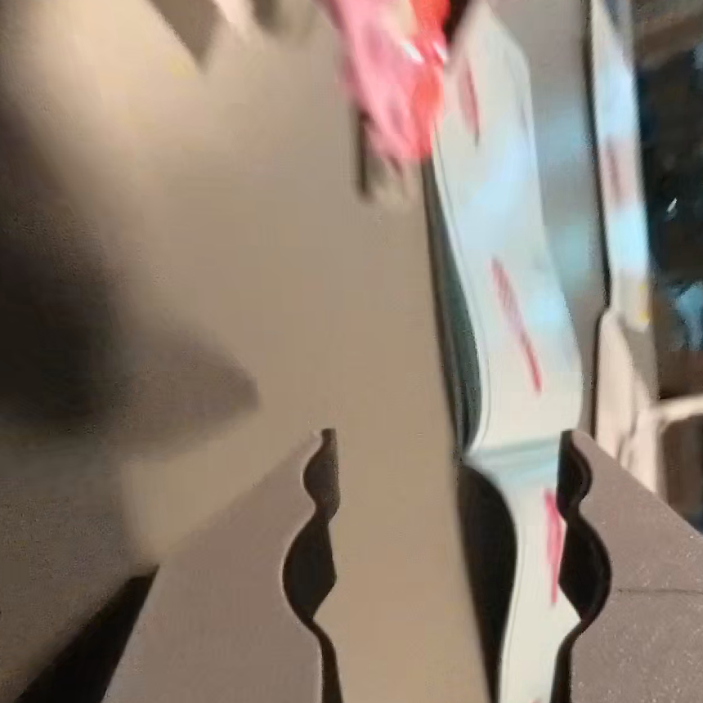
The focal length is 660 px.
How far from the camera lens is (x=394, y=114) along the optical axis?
0.118m

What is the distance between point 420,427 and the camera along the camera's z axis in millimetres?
218

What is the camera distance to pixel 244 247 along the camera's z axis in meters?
0.167

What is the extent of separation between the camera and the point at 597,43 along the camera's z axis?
1.675ft

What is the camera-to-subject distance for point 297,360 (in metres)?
0.174

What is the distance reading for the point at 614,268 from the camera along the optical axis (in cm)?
47.9

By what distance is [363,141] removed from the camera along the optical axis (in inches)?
4.65

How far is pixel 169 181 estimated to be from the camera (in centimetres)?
15.3
